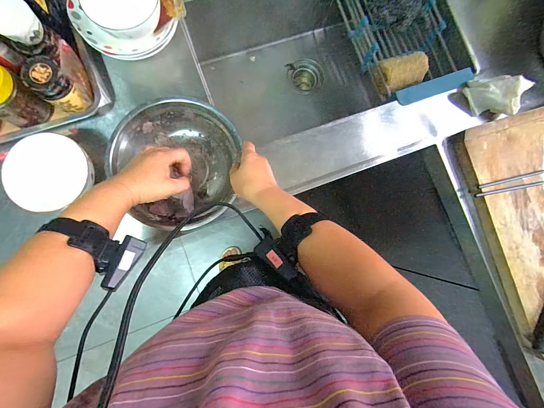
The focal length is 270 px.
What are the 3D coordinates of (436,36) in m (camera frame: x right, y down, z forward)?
(0.407, -0.413, 0.657)

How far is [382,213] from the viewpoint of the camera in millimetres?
800

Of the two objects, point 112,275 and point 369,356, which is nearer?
point 369,356

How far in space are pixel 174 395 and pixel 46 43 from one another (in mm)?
579

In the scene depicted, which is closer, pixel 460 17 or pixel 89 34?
pixel 89 34

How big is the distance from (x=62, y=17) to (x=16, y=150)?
272 mm

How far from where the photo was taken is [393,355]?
0.229 metres

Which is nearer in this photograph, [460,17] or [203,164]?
[203,164]

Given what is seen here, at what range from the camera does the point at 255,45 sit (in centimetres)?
80.5

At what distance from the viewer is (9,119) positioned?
1.520ft

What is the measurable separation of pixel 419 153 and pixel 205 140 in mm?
494

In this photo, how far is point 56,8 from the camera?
504mm

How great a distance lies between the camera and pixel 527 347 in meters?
0.564

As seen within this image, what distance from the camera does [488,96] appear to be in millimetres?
585

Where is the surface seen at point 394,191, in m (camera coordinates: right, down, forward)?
(0.343, -0.035, 0.743)

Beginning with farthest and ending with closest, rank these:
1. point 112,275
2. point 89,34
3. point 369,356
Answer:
1. point 89,34
2. point 112,275
3. point 369,356

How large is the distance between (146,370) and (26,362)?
0.439ft

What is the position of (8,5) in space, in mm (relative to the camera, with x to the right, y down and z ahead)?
(-401, -302, 405)

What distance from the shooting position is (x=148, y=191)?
0.384 meters

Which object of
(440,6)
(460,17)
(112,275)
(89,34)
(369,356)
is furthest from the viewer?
(460,17)

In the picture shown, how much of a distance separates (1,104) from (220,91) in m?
0.509

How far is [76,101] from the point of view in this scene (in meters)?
0.493

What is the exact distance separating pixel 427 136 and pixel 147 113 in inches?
23.11
